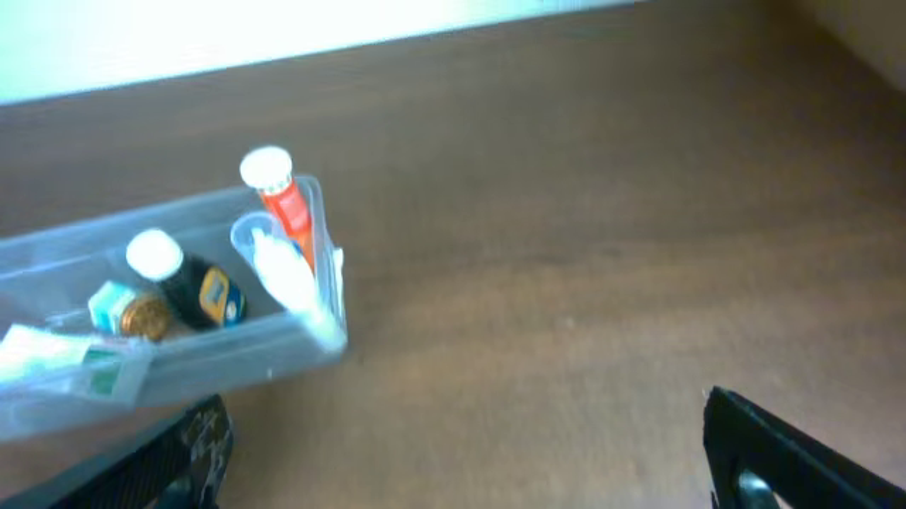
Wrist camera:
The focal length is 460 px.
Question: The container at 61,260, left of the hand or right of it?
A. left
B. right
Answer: A

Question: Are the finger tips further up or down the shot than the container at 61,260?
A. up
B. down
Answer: B

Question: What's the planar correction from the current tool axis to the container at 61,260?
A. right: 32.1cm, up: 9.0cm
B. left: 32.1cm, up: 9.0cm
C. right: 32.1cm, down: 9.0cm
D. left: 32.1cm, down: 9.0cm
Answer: D

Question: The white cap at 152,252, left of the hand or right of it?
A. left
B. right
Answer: A

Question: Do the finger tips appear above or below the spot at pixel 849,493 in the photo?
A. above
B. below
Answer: A

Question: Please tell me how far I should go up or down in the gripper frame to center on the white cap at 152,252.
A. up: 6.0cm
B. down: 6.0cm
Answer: B

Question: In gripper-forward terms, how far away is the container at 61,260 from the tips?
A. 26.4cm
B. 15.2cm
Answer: A

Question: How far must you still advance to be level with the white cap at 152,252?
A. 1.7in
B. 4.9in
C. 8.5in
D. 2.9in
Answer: C

